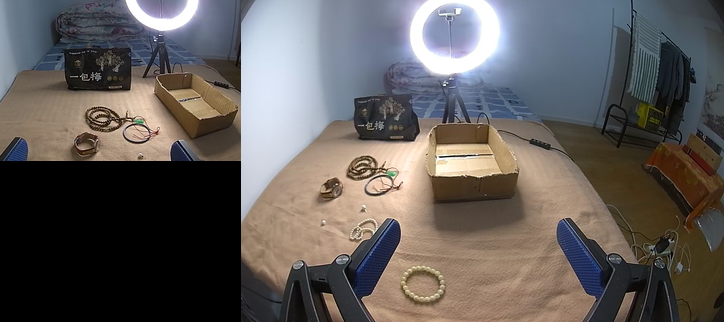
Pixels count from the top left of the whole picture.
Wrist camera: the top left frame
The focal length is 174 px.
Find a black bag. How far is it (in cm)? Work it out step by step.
Location: (98, 69)
Edges: (64, 68), (131, 68)
Apparent size = 131 − 64 = 67 px
Actual size ≈ 23.8 cm
Depth = focal length × actual size / apparent size = 174 × 23.8 / 67 = 61.8 cm
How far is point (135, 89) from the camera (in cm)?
62.5
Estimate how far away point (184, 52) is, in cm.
107.0
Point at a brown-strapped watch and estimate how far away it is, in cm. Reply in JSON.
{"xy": [87, 143], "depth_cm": 40.2}
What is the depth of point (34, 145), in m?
0.40
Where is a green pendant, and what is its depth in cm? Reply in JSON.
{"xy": [138, 121], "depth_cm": 46.5}
